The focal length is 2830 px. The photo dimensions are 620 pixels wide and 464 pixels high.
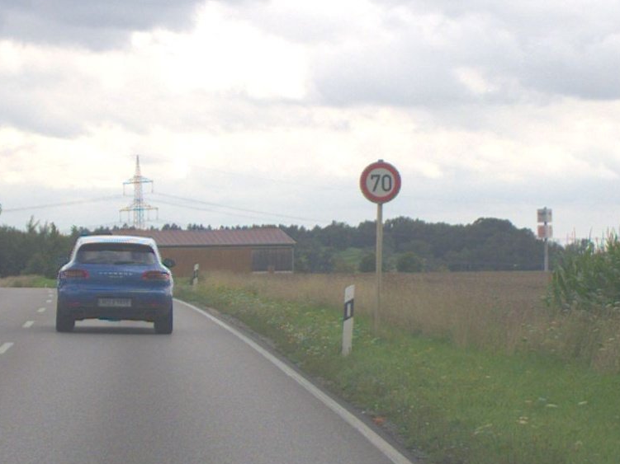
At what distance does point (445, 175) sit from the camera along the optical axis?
41355 mm

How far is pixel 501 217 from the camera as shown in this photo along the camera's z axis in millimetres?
41470

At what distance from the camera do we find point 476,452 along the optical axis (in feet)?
63.8

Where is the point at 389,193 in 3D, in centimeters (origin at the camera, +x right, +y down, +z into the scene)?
(114, -55, 4097)

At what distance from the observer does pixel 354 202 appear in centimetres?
4141

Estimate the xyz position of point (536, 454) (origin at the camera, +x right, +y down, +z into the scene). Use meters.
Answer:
(1.50, 1.48, 18.87)

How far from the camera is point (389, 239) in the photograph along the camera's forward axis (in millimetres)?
41737

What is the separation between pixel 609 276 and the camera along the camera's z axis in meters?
42.5

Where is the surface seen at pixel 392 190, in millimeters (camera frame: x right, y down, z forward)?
(1205, -602, 41460)

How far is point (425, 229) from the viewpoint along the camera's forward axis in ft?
136

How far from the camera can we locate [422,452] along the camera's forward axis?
809 inches

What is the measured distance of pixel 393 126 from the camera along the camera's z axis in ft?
136
